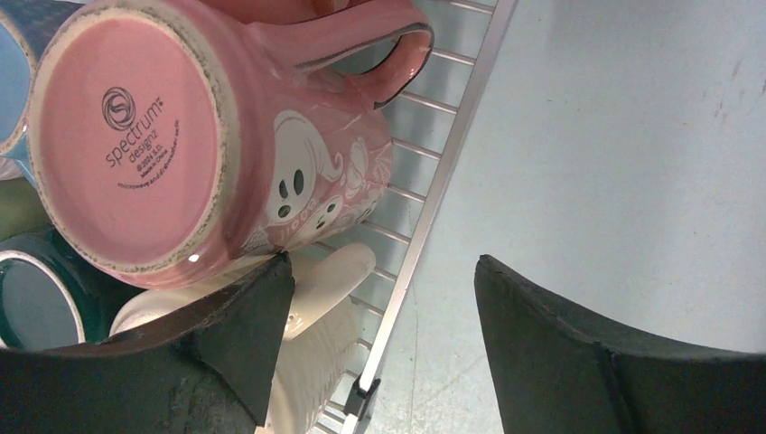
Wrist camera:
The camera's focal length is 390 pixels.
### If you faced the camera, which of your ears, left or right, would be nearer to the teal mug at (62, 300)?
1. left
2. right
2. right

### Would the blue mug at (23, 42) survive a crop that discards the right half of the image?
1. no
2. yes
2. yes

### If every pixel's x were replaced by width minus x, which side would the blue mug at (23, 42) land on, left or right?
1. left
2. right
2. right

